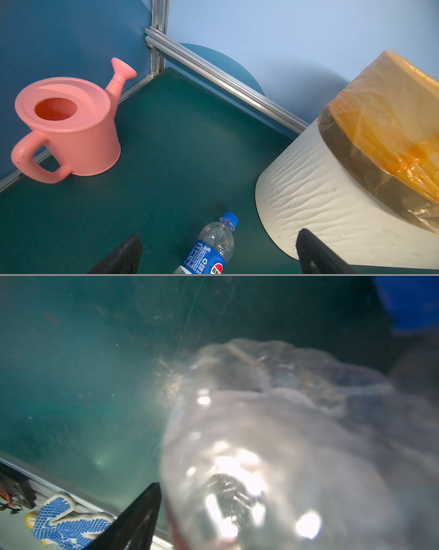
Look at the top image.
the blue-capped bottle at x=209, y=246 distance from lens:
23.1 centimeters
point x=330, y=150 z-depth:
19.9 centimeters
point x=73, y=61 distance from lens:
27.6 centimeters
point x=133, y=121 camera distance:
35.2 centimeters
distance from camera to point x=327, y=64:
36.4 centimeters
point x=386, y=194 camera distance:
14.9 centimeters
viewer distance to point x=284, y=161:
29.5 centimeters
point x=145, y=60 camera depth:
45.3 centimeters
